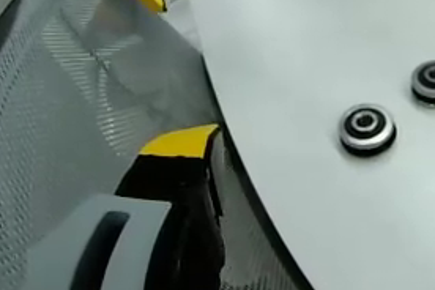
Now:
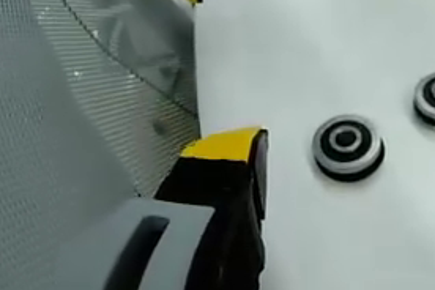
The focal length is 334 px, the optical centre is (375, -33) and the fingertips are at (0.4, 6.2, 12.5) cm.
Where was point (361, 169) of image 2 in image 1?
[379, 145]
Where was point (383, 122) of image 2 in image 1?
[389, 105]
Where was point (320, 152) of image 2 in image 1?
[345, 133]
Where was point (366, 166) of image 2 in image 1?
[383, 142]
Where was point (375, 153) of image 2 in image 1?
[390, 131]
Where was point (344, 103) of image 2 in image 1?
[354, 95]
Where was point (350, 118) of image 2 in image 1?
[366, 106]
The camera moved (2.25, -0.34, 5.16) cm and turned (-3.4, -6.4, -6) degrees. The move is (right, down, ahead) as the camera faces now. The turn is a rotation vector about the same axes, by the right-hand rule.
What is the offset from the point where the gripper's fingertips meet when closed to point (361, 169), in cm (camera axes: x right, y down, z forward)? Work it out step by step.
Match in image 1: (379, 145)
Lens distortion: too large to triangulate
Depth by eye ≈ 16.4 cm
Right of the camera ≈ -0.8 cm
Down from the camera ≈ 11.4 cm
From the fingertips = (right, down, depth) − fingertips = (-0.8, 11.4, 16.4) − (0.4, 6.2, 12.5) = (-1.2, 5.2, 3.9) cm
Would closing now pinch that exact spot? no
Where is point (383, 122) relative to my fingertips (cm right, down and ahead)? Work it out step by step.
Match in image 1: (389, 105)
Lens distortion: noticeable, but triangulation still works here
Corrected for the turn = (389, 105) rotated by (3.4, 6.4, 6) degrees = (413, 86)
Shift in y = 86 − 122 = -36 px
Pixels from centre = 86 − (-33) = 119 px
Depth = (focal length × move down − pixels from centre × move ahead) / shift = (334 × (-0.34) − 119 × 5.16) / (-36) = (-113.56 − 614.04) / (-36) = -727.6 / (-36) = 20.2 cm
Right of the camera ≈ 0.5 cm
Down from the camera ≈ 10.1 cm
From the fingertips = (right, down, depth) − fingertips = (0.5, 10.1, 20.2) − (0.4, 6.2, 12.5) = (0.1, 3.9, 7.7) cm
Would closing now pinch that exact spot? no
